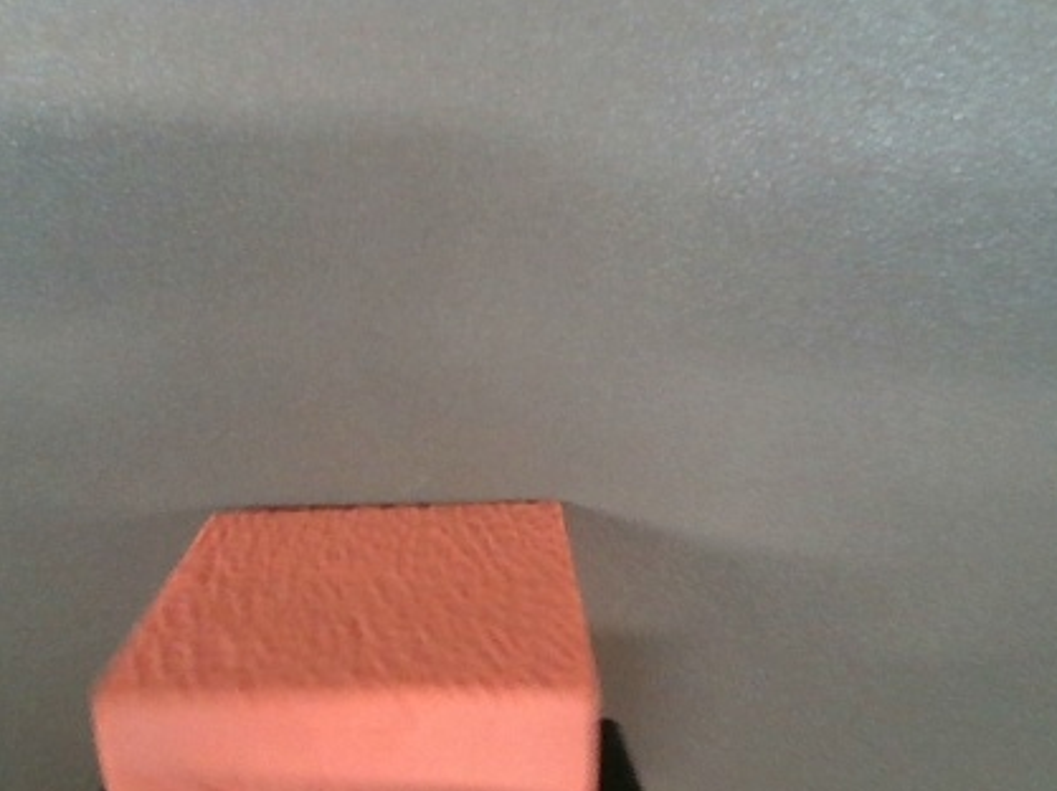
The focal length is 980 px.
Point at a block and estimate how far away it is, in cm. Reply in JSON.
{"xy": [348, 706], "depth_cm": 11.8}
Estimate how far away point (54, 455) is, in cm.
17.5
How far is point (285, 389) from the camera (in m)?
0.169
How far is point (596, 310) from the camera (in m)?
0.162
